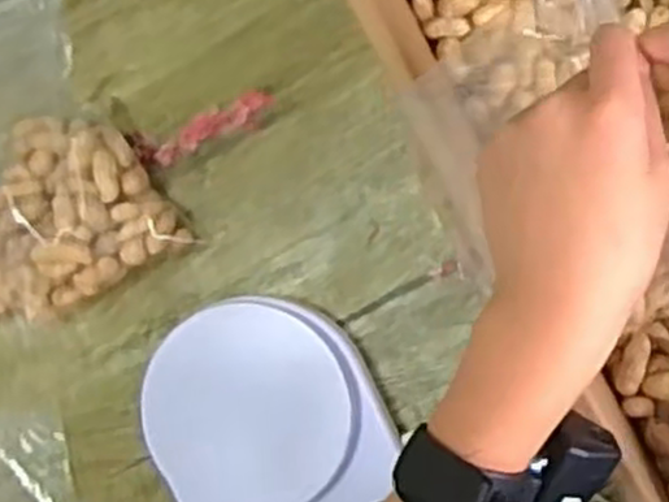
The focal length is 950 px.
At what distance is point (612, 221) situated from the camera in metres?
0.32

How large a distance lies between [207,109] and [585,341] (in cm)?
40.8

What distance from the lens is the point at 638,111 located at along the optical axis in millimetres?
324

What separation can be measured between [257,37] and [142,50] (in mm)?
83

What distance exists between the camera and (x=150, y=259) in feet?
2.19

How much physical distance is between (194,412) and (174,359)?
36 millimetres

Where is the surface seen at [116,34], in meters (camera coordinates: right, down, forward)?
(-0.137, -0.142, 0.705)

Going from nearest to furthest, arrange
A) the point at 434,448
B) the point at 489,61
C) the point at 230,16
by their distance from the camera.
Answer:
the point at 434,448 < the point at 489,61 < the point at 230,16

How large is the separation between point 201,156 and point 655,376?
1.118 feet

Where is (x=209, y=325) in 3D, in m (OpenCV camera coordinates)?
(-0.072, 0.048, 0.617)

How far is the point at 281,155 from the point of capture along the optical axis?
654 mm

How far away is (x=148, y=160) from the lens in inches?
27.03

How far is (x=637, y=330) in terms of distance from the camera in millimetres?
506

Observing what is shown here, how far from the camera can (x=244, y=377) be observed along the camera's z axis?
2.008 feet

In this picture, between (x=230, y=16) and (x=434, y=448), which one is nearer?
(x=434, y=448)

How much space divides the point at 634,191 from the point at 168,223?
1.301 feet

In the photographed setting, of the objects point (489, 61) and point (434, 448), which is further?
point (489, 61)

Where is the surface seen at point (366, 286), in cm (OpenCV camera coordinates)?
(2.5, 2.5, 64.0)

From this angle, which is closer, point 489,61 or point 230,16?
point 489,61

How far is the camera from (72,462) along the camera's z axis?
2.329 ft

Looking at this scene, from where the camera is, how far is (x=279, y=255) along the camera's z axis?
64.9 centimetres

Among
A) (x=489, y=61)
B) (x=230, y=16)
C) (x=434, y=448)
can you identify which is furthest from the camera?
(x=230, y=16)

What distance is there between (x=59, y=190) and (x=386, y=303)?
22.0 centimetres
